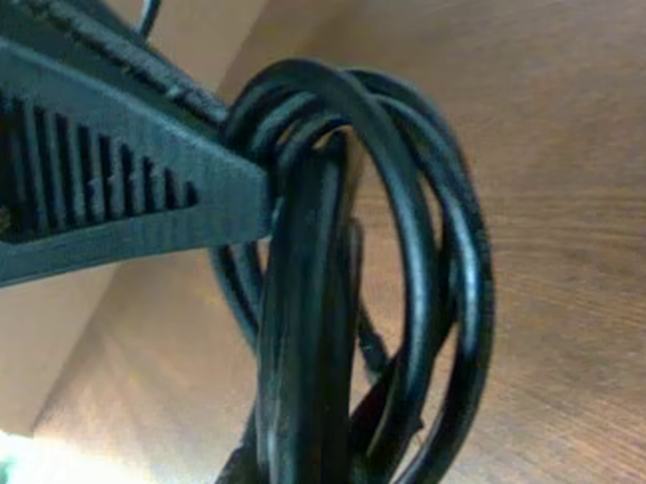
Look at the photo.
Which one is closer up, pixel <523, 84> or pixel <593, 158>? Pixel <593, 158>
I'd like the distance from the camera to pixel <537, 321>. Approximately 301 mm
quick q: pixel <553, 285> farther from cam than pixel <573, 36>? No
In this picture, how far from the camera is pixel <609, 407>? Approximately 255 mm
Depth to pixel <543, 196>, please. Approximately 337 mm
